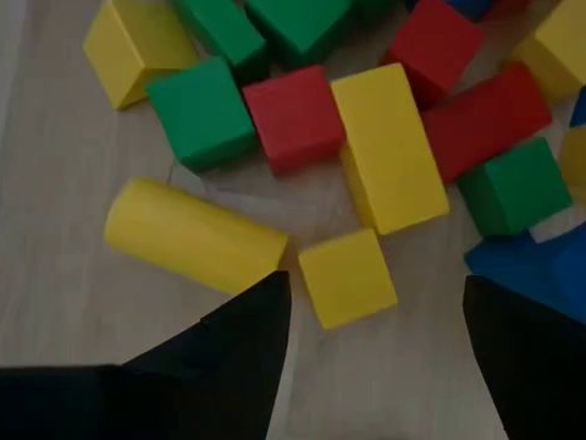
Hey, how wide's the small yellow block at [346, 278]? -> Around 0.030 m across.
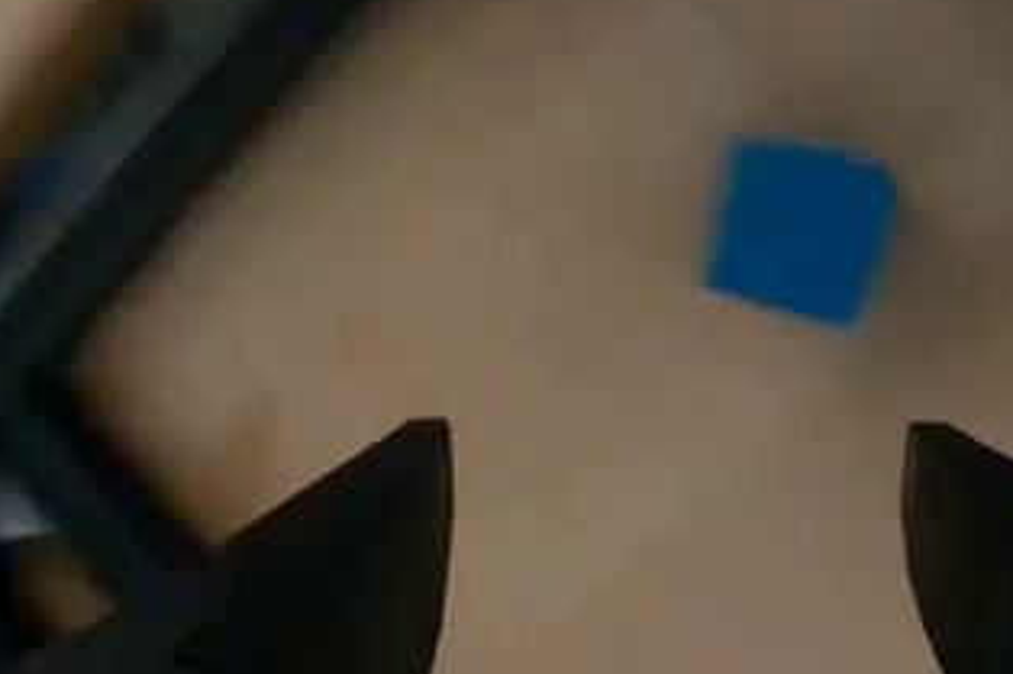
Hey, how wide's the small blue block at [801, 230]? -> Around 0.032 m across.
